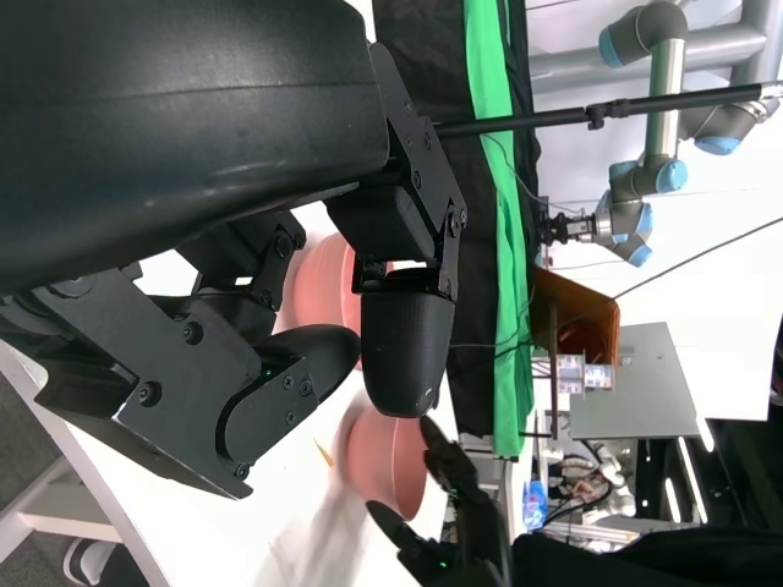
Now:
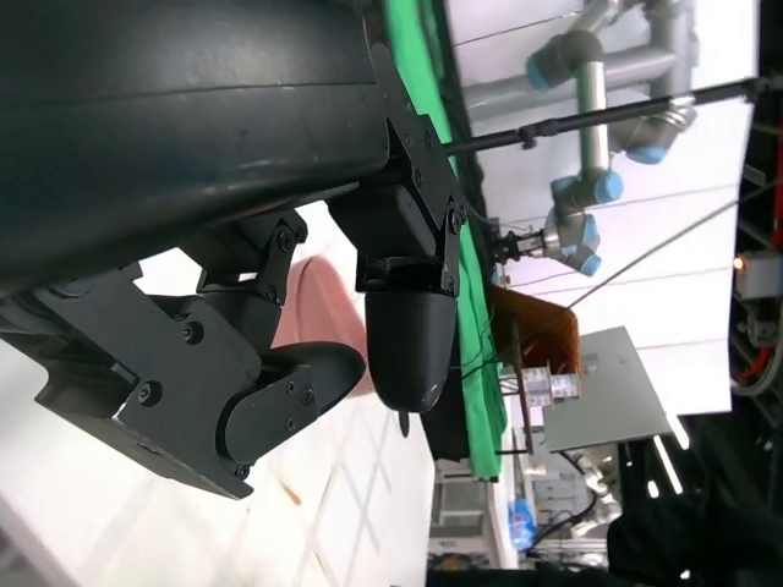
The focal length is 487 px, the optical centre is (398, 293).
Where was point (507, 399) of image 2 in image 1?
[536, 381]
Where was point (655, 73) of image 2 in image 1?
[740, 56]
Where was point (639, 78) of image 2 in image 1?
[721, 60]
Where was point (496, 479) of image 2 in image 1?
[516, 459]
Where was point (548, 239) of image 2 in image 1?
[600, 224]
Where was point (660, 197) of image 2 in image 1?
[724, 191]
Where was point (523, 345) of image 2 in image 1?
[560, 330]
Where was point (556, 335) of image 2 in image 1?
[595, 324]
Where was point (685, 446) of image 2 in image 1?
[710, 449]
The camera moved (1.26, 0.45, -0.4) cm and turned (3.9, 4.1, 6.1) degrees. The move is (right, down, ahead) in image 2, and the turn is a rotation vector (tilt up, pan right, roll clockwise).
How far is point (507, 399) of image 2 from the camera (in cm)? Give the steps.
Match in image 1: (536, 381)
Lens distortion: small
Corrected for the turn = (536, 381) rotated by (-3.9, -4.1, -6.1) degrees = (511, 400)
Disparity in x = 511 - 507 = 4 px, too small to triangulate
Depth ≈ 150.7 cm
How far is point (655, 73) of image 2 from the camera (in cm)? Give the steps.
Match in image 1: (740, 56)
Lens distortion: small
Corrected for the turn = (740, 56) rotated by (-3.9, -4.1, -6.1) degrees = (658, 75)
Disparity in x = 658 - 655 = 3 px, too small to triangulate
Depth ≈ 152.3 cm
